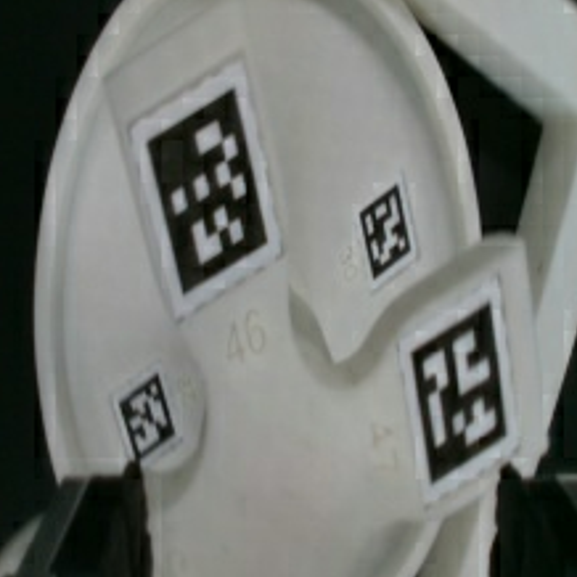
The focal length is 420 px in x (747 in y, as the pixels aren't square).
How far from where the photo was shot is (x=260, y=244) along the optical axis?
0.298ft

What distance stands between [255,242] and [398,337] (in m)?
0.035

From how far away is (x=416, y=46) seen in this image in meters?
0.181

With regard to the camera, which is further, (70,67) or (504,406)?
(70,67)

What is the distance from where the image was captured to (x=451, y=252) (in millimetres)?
203

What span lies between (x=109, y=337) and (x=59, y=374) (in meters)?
0.022

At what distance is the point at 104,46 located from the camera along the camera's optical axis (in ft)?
0.561

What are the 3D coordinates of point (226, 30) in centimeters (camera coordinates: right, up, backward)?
(-1.3, 3.0, -8.6)

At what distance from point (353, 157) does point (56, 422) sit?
15.0 centimetres

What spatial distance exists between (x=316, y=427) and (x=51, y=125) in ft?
0.522

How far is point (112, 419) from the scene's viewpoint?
7.89 inches

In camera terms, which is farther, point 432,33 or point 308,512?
point 432,33

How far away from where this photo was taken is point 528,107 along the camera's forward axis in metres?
0.199

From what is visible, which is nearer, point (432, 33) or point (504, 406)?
point (504, 406)

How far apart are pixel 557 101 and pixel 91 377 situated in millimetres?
221

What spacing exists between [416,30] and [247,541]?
0.464 ft

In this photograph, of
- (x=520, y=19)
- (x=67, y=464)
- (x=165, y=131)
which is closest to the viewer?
(x=165, y=131)

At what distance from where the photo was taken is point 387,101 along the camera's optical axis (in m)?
0.194

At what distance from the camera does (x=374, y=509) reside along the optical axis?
100 mm

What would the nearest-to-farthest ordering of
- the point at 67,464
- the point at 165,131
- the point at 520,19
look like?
1. the point at 165,131
2. the point at 520,19
3. the point at 67,464

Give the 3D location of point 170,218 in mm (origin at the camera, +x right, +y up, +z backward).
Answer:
(-25, 8, -89)

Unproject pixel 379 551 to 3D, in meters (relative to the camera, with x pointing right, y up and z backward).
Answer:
(0.047, -0.076, -0.215)

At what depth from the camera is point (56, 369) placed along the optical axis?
0.188 meters
